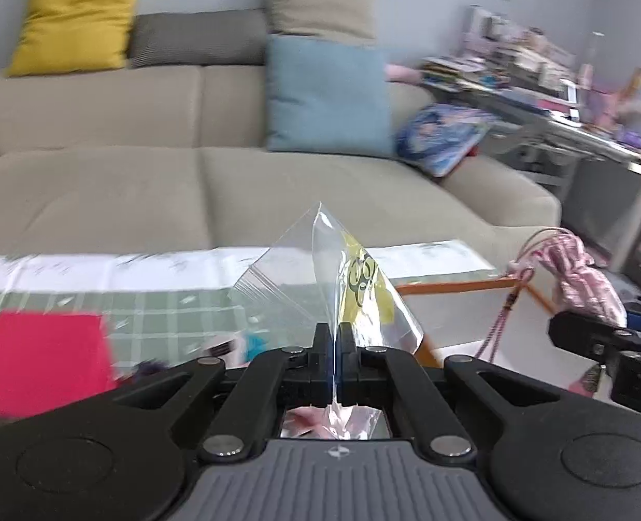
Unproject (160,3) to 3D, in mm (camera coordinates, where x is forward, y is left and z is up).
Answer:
(1094, 598, 924)

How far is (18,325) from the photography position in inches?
10.37

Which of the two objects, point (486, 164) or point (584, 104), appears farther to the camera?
point (584, 104)

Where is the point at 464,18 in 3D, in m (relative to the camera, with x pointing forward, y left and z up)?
(1.467, -0.669, 1.133)

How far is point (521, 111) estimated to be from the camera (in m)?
1.140

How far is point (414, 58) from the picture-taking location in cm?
151.3

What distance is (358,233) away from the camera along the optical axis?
795mm

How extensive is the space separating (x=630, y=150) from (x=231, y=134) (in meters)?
1.708

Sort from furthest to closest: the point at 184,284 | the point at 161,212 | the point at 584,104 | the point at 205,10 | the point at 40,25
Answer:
1. the point at 584,104
2. the point at 205,10
3. the point at 40,25
4. the point at 161,212
5. the point at 184,284

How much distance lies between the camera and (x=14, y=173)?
78.5cm

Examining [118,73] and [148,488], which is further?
[118,73]

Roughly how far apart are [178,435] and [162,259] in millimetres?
587

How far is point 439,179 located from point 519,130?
0.479 metres

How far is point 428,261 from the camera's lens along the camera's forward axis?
73.1 centimetres

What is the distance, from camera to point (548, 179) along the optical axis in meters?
1.966

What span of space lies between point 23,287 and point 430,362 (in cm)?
57.3

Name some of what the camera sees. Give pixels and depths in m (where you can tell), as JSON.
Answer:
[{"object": "clear plastic bag", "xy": [337, 289]}, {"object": "red cloth", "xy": [39, 364], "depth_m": 0.239}]

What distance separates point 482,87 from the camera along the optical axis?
1375 mm
